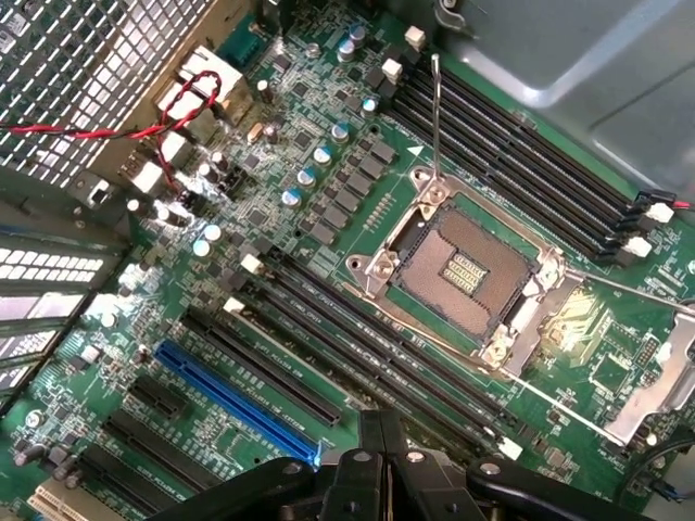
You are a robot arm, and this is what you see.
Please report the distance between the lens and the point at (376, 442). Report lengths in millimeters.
around 118 mm
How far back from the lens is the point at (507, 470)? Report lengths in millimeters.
around 99 mm
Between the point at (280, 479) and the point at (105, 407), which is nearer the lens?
the point at (280, 479)
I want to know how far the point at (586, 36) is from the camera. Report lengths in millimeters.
around 169 mm
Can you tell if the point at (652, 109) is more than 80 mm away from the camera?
yep
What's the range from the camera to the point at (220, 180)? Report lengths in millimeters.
around 216 mm
